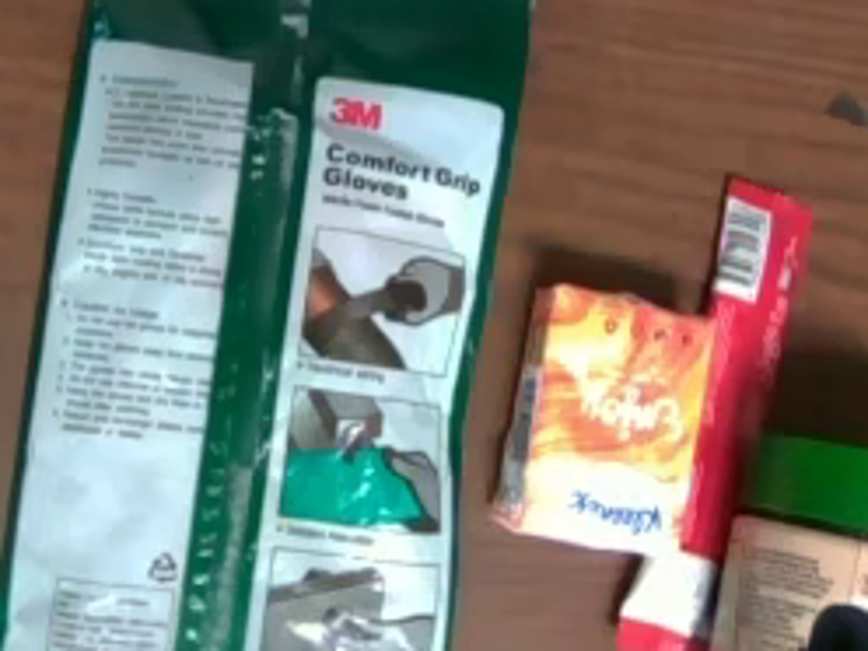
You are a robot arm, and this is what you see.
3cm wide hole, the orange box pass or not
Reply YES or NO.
NO

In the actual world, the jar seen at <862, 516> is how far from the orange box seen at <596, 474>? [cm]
About 7.2cm

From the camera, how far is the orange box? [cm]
About 33.3cm

